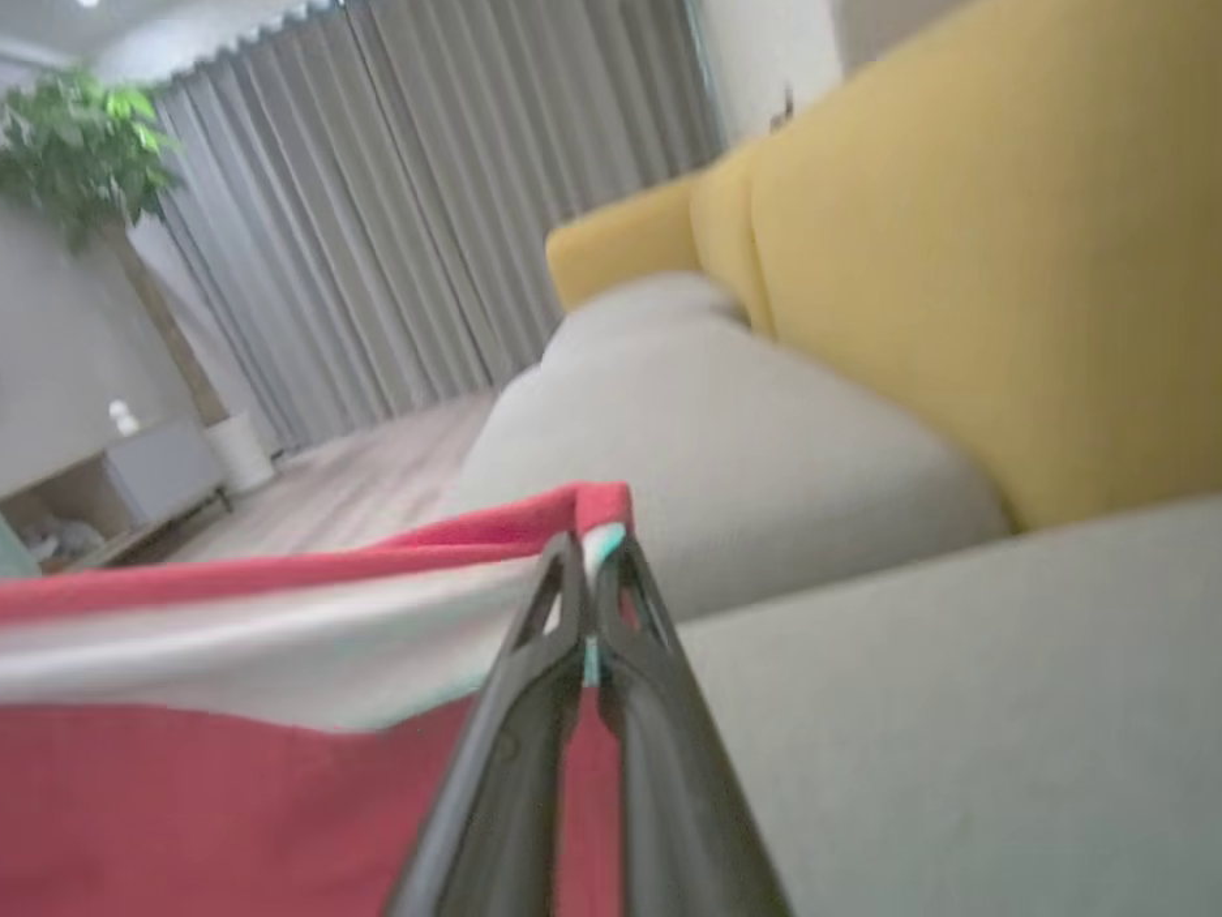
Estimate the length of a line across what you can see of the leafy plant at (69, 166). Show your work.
Physical span ≈ 62.3 cm
Endpoints: (44, 213), (113, 86)
Span in pixels = sqrt((113 - 44)^2 + (213 - 86)^2) = 145 px
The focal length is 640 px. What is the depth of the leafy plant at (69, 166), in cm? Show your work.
Distance = focal length * physical span / span in pixels = 640 * 62.3 / 145 = 275.0 cm
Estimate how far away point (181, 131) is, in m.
3.333
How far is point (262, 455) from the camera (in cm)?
331.8
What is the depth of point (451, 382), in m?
3.769
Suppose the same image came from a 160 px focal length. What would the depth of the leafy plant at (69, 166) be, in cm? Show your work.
Distance = focal length * physical span / span in pixels = 160 * 62.3 / 145 = 68.7 cm
